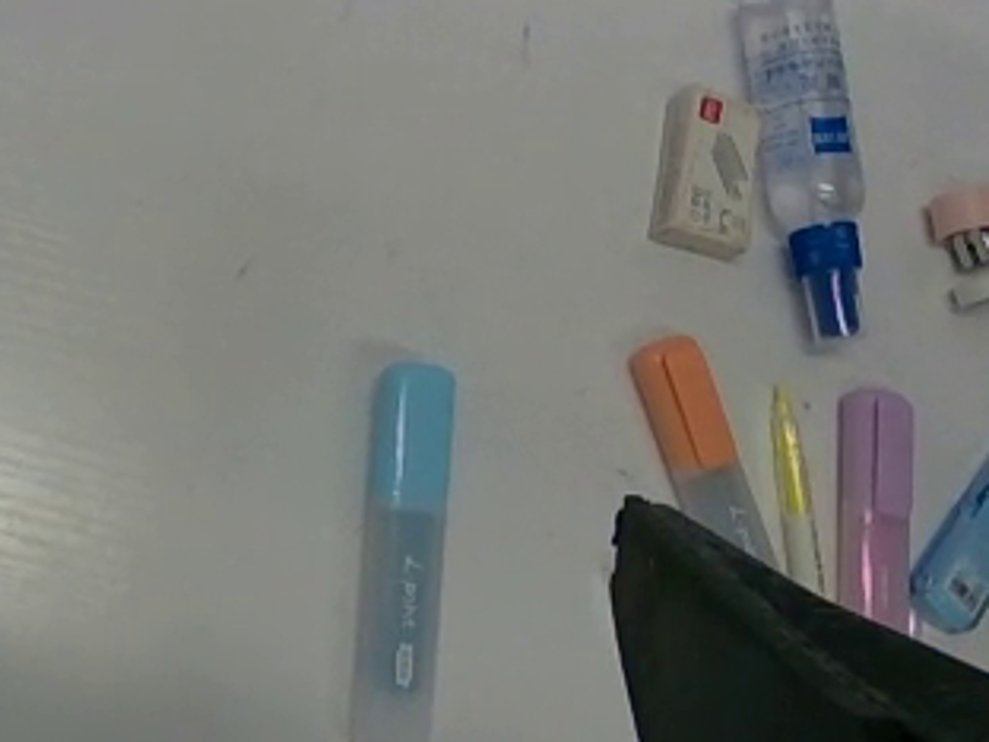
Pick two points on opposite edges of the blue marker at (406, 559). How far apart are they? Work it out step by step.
Actual size ~ 2.4 cm
Endpoints: (362, 556), (441, 562)
Size in pixels = sqrt((441 - 362)**2 + (562 - 556)**2) = 79 px
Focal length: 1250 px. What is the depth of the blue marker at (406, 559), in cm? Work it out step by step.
Depth = focal length * actual size / size in pixels = 1250 * 2.4 / 79 = 38.0 cm
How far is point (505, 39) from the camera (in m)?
0.428
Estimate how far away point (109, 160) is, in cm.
38.3
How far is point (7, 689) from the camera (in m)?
0.349
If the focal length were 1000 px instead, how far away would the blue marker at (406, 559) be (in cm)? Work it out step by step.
Depth = focal length * actual size / size in pixels = 1000 * 2.4 / 79 = 30.4 cm
